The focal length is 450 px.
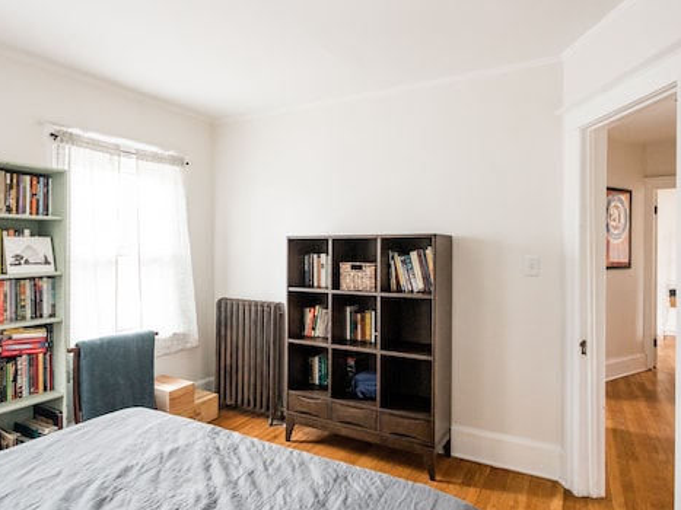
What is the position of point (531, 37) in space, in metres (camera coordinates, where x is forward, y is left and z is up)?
(2.56, -1.02, 1.17)

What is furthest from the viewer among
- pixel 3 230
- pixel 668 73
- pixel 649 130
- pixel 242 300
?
pixel 649 130

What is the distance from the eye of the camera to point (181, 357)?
3677 mm

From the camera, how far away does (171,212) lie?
139 inches

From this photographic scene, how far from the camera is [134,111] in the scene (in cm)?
326

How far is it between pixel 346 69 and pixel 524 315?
192cm

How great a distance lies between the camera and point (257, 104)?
3577mm

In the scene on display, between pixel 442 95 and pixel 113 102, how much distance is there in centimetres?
231

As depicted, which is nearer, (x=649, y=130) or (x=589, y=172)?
(x=589, y=172)

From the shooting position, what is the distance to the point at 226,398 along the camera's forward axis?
3.74 meters

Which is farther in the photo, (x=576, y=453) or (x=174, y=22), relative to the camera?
(x=576, y=453)

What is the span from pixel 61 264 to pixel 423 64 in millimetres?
2499

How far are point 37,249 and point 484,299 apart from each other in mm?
2753

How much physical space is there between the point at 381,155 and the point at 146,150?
70.3 inches

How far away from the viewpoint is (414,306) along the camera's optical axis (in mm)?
3184

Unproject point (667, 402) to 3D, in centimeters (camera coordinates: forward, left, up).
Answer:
(429, -289, -132)

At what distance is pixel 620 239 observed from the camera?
515 centimetres

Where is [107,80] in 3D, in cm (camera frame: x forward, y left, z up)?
(298, 161, 120)

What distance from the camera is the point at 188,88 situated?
10.4ft

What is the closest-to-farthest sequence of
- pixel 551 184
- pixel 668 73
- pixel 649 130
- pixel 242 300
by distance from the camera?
pixel 668 73, pixel 551 184, pixel 242 300, pixel 649 130

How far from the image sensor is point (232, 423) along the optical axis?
11.5ft

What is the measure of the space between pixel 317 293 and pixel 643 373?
4074mm

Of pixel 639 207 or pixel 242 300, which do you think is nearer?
pixel 242 300
